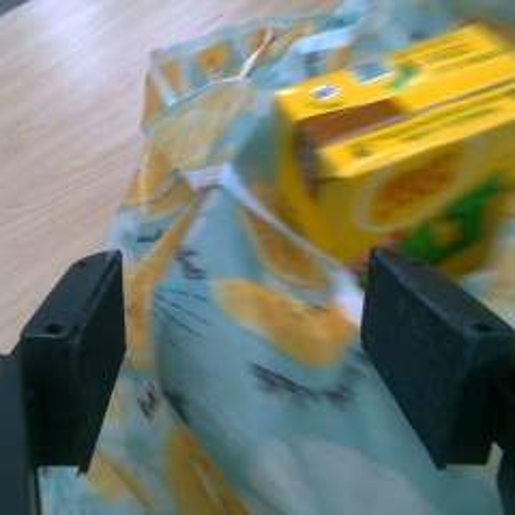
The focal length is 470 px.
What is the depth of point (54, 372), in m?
0.070
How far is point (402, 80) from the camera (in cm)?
12.4
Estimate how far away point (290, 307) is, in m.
0.116
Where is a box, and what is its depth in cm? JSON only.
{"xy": [413, 131], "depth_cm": 11.4}
